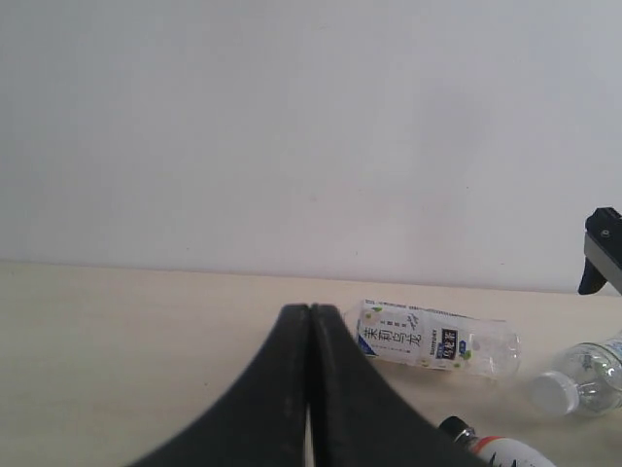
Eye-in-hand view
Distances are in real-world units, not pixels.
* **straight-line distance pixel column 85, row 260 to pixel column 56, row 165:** 13.8 cm
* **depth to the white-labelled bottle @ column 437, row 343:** 50.1 cm
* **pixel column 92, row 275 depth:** 65.2 cm
